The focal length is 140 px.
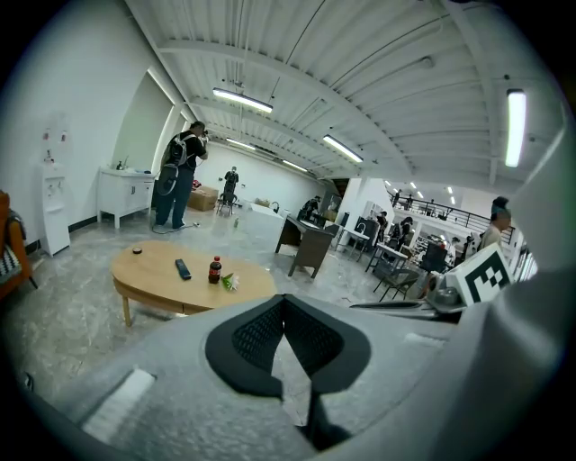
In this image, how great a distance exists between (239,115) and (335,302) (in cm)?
438.0

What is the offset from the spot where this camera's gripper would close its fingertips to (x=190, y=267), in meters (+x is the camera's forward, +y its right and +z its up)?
(0.594, -0.575, -0.176)

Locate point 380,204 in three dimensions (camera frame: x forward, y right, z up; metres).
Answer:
(5.197, 4.151, 1.089)

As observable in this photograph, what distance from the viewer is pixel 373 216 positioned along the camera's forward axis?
5253 millimetres

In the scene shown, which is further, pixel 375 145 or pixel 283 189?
pixel 283 189

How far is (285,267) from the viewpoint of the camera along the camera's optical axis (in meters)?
2.134

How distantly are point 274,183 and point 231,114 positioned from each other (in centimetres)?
298.5

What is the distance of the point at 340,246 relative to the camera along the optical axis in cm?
437.9

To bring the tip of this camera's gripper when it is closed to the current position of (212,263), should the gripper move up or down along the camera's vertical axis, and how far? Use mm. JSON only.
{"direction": "down", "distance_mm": 123}

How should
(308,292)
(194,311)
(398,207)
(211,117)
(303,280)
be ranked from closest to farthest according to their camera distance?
(194,311) → (308,292) → (303,280) → (211,117) → (398,207)

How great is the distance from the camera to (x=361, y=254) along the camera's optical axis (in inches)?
148.73

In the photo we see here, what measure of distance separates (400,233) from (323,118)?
143.47 inches

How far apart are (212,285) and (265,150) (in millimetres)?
5675

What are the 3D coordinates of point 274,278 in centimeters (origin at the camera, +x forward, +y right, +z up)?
(175.4, -13.7, -65.5)

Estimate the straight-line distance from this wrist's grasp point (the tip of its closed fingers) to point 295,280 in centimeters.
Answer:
187.8

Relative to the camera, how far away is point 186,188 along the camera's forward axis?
5.890 feet

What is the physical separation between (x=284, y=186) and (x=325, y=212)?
202.0 cm

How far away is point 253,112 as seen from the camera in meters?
2.840

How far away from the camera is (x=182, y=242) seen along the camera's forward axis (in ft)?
5.674

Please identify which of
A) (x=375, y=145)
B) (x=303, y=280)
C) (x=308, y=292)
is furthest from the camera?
(x=375, y=145)

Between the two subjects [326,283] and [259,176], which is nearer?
[326,283]

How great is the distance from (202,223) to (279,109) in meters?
3.092

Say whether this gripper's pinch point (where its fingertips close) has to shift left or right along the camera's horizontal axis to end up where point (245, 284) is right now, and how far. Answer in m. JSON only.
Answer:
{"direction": "left", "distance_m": 0.248}

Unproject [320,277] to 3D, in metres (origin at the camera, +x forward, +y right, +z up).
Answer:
(2.159, 0.594, -0.803)

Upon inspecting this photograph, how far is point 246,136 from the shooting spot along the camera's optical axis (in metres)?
4.434

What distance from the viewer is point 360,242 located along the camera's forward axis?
4.120 meters
